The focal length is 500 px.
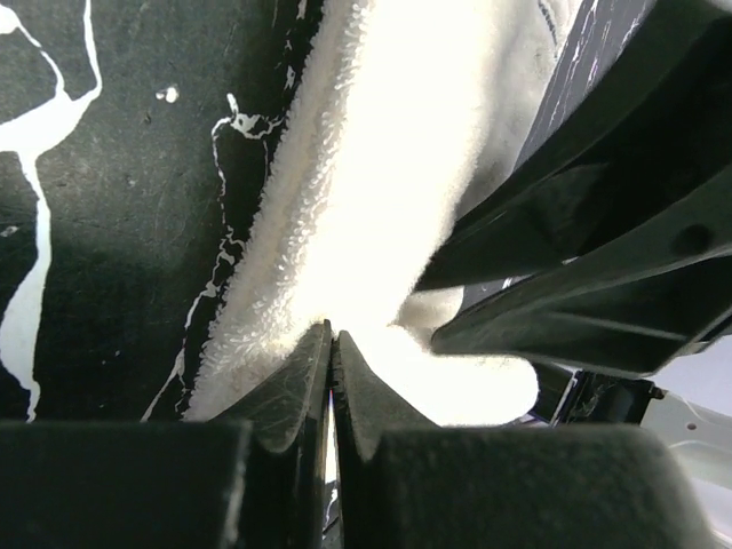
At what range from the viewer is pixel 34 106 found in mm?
68

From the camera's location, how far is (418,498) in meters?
0.03

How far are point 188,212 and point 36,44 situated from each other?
4.0cm

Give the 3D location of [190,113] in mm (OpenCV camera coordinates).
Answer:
(-33, -30, 91)

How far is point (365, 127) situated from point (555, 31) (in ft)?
0.38

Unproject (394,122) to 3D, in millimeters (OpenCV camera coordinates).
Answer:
(7, -40, 133)

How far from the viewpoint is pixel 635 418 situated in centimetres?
46.3

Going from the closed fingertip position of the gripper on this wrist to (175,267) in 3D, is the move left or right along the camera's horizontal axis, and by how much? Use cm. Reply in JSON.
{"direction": "left", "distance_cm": 2.9}

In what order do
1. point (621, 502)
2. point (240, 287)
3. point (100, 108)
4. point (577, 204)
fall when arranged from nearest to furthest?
point (621, 502)
point (100, 108)
point (240, 287)
point (577, 204)

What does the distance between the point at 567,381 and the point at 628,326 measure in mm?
387

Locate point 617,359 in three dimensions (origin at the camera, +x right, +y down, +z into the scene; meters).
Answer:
(0.086, 0.029, 0.174)

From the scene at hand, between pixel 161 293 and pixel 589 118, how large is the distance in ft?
0.46

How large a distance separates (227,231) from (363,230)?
41 millimetres

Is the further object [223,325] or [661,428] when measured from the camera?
[661,428]

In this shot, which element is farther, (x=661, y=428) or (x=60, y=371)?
(x=661, y=428)

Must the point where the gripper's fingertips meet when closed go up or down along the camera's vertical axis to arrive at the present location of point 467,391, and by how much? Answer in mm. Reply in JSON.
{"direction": "down", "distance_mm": 25}

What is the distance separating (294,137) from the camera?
0.12 metres

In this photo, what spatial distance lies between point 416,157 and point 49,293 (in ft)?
0.34

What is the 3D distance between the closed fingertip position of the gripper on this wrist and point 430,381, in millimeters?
49

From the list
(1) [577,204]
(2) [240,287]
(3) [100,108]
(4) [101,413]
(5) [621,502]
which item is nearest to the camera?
(5) [621,502]

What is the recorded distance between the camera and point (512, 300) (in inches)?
6.14

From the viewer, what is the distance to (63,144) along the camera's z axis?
0.07m

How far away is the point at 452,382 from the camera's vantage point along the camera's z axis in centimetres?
18.6

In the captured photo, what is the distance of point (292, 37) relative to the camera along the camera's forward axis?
10.6 centimetres

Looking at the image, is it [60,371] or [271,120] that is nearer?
[60,371]

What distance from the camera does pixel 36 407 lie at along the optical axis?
8.6 centimetres

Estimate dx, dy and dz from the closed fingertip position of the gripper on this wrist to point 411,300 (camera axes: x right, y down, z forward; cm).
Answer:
(2.7, -1.1, 3.0)
